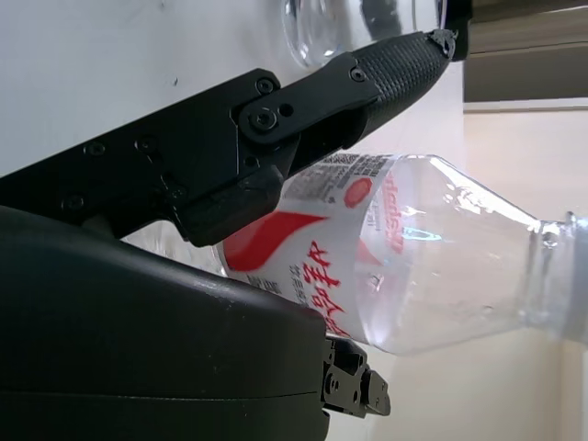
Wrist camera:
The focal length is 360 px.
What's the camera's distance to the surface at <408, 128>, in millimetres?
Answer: ~496 millimetres
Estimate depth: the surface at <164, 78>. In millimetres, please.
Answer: ~174 millimetres
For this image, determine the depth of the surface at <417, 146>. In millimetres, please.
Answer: ~535 millimetres
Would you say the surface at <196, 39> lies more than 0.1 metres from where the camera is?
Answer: yes
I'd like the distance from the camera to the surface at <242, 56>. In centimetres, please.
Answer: ~21.5 centimetres
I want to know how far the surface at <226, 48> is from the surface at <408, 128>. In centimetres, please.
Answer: ~35.0 centimetres
